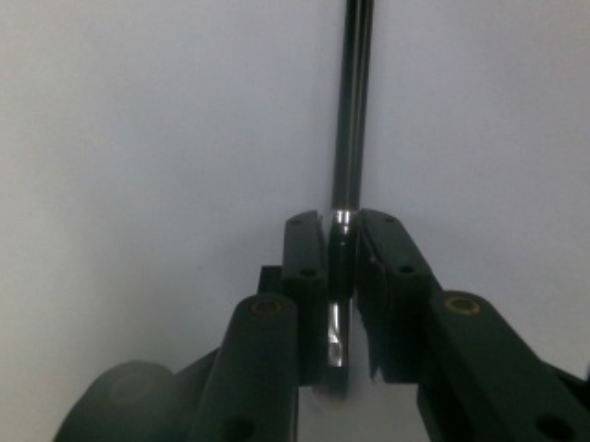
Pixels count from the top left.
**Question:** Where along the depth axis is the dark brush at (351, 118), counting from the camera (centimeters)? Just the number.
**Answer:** 10.4

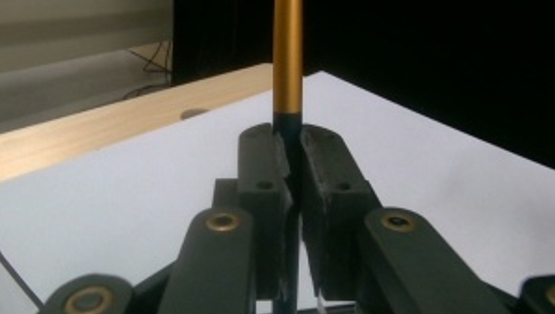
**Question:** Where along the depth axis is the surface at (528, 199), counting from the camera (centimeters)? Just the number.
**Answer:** 44.3

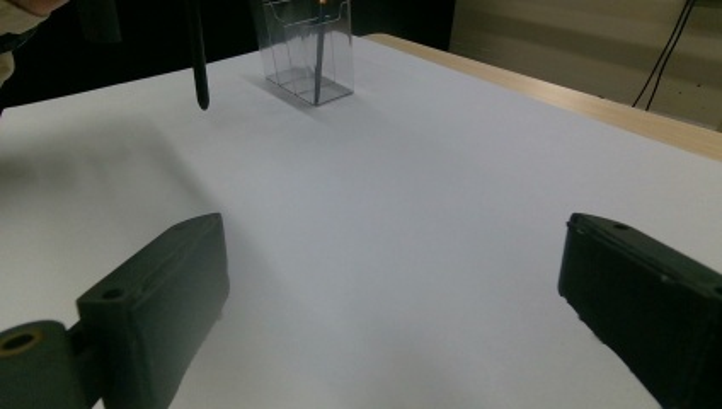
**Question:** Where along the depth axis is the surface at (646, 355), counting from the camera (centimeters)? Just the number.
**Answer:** 6.8

